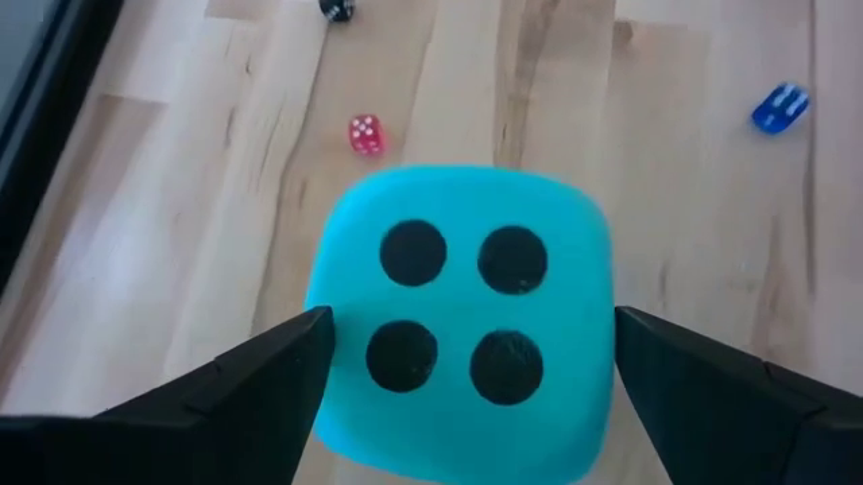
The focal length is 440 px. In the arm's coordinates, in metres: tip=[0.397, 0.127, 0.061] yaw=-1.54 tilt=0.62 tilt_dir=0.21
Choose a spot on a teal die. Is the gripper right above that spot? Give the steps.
Teal die: at (463, 270)
Where the gripper would land: (475, 322)
Gap right in the image ~ -0.003 m
Gap up in the image ~ 0.013 m
Image right, in the arm's axes = (cos(yaw), sin(yaw)) = (cos(-1.54), sin(-1.54)) = (0.031, -1.000)
Image up, in the arm's axes = (-sin(yaw), cos(yaw)) = (1.000, 0.031)
Move = gap right * image right + gap up * image up = -0.003 * (0.031, -1.000) + 0.013 * (1.000, 0.031) = (0.013, 0.003) m
Target = tip + move = (0.397, 0.127) + (0.013, 0.003) = (0.410, 0.130) m
Length of the move = sqrt(0.013**2 + 0.003**2) = 0.013 m
Lined up (within 0.02 m)? 0.013 < 0.02, so yes
